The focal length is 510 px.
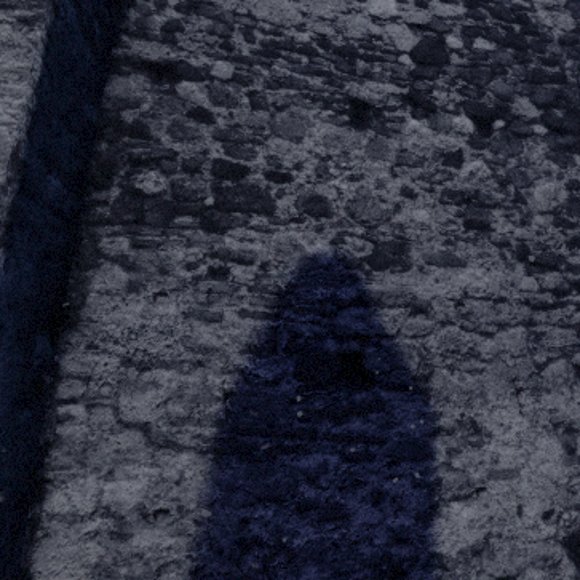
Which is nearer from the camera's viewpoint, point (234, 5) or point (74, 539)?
point (74, 539)

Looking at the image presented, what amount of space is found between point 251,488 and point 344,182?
1.78 m

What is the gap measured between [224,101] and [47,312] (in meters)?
1.49

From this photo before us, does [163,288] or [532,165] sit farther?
[532,165]

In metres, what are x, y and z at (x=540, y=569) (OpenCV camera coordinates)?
(1.51, 1.63, 3.18)

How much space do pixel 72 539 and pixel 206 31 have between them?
2.83 metres

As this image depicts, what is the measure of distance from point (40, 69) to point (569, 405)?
344 cm

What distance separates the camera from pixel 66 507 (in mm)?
2906

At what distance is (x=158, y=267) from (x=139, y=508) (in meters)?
1.21

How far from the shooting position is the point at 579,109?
3.40m

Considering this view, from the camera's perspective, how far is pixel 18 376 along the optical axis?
245cm

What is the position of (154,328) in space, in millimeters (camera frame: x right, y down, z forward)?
(-707, 173, 2986)

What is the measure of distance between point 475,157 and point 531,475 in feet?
6.71

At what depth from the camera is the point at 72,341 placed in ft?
9.64

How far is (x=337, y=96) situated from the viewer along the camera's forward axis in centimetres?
317

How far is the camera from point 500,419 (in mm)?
3196

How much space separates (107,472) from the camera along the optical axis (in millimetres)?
2933

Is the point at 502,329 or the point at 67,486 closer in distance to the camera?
the point at 67,486

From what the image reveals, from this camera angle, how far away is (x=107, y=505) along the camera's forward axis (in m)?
2.93

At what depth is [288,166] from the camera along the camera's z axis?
3114 millimetres

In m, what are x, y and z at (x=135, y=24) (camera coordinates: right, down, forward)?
(-0.93, -1.62, 3.04)
